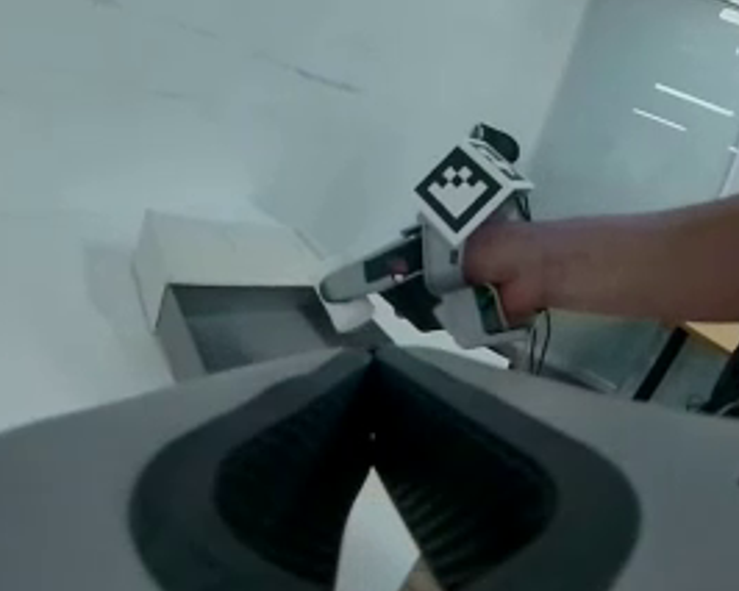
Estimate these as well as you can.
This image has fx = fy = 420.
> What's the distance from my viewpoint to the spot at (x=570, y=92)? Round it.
About 1.80 m from the camera.
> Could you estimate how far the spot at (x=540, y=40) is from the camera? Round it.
The depth is 1.75 m.
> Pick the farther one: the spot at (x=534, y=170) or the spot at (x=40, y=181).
That would be the spot at (x=534, y=170).
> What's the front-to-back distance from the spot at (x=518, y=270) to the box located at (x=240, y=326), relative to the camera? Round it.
The gap is 0.18 m.
